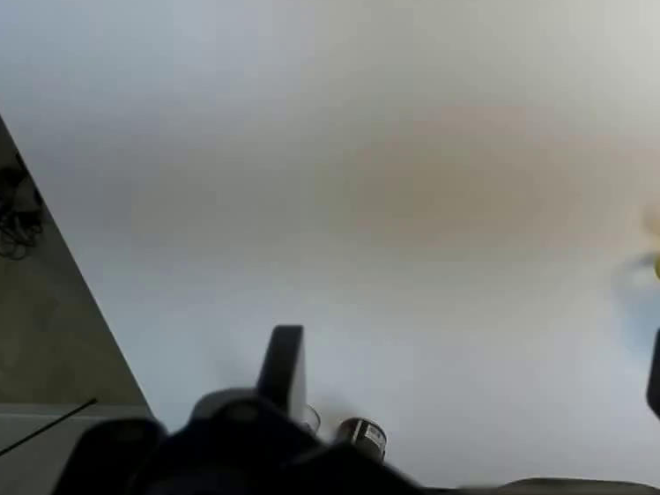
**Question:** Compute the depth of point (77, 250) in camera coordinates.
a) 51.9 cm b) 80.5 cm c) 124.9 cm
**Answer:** b

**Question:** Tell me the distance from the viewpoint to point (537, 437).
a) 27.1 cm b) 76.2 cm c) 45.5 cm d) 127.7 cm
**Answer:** b

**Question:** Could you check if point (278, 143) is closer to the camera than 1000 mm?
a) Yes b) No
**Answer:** a

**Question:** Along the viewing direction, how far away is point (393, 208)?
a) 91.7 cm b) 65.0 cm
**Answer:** b

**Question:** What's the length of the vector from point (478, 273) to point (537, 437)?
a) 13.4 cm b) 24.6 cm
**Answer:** b

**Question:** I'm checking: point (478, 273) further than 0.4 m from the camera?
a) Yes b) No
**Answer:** a

